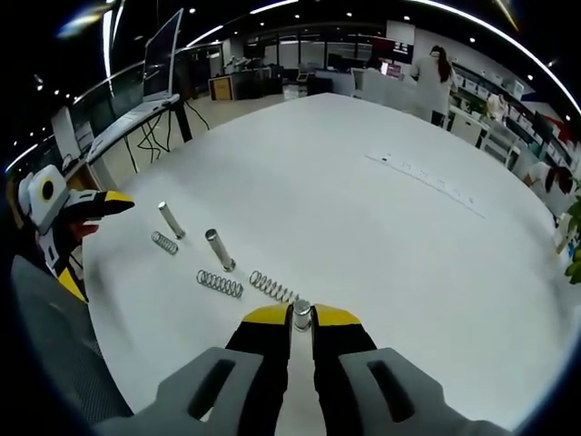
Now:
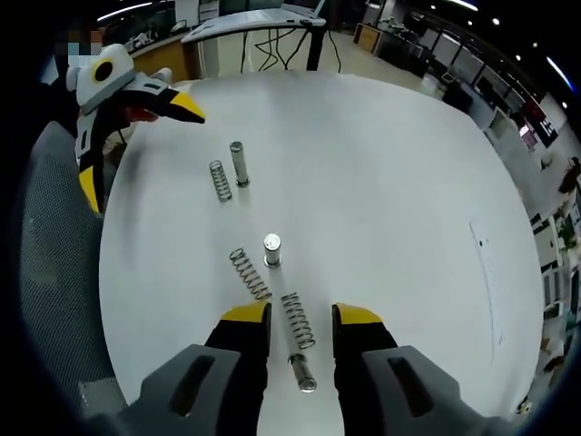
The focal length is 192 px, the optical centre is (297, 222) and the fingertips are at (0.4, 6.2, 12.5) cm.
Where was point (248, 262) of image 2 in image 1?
[214, 275]
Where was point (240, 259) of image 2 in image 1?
[207, 278]
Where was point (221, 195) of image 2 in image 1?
[171, 251]
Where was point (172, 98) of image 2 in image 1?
[105, 196]
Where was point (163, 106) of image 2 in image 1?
[100, 207]
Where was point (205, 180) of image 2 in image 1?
[154, 249]
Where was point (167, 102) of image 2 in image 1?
[102, 201]
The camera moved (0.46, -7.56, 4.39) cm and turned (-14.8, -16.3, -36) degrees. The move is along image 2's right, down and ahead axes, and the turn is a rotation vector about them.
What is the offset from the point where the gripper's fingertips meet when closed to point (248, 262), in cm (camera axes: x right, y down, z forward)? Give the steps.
In image 1: (214, 275)
Lens distortion: small
With the camera's turn undone = (214, 275) rotated by (14.8, 16.3, 36) degrees = (272, 187)
Shift in y = 187 − 262 = -75 px
Pixels from centre = 187 − 222 = -35 px
Depth = (focal length × move down − pixels from centre × move ahead) ÷ shift = (192 × (-7.56) − (-35) × 4.39) ÷ (-75) = (-1451.52 − (-153.65)) ÷ (-75) = -1297.87 ÷ (-75) = 17.3 cm
Right of the camera ≈ -4.6 cm
Down from the camera ≈ 3.8 cm
From the fingertips = (right, down, depth) − fingertips = (-4.6, 3.8, 17.3) − (0.4, 6.2, 12.5) = (-5.0, -2.4, 4.8) cm
Between the fingers? no
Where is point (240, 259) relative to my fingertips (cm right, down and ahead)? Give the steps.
In image 1: (207, 278)
Lens distortion: noticeable, but triangulation still works here
With the camera's turn undone = (207, 278) rotated by (14.8, 16.3, 36) degrees = (265, 186)
Shift in y = 186 − 259 = -73 px
Pixels from centre = 186 − 222 = -36 px
Depth = (focal length × move down − pixels from centre × move ahead) ÷ shift = (192 × (-7.56) − (-36) × 4.39) ÷ (-73) = (-1451.52 − (-158.04)) ÷ (-73) = -1293.48 ÷ (-73) = 17.7 cm
Right of the camera ≈ -5.6 cm
Down from the camera ≈ 3.6 cm
From the fingertips = (right, down, depth) − fingertips = (-5.6, 3.6, 17.7) − (0.4, 6.2, 12.5) = (-6.0, -2.6, 5.2) cm
Between the fingers? no
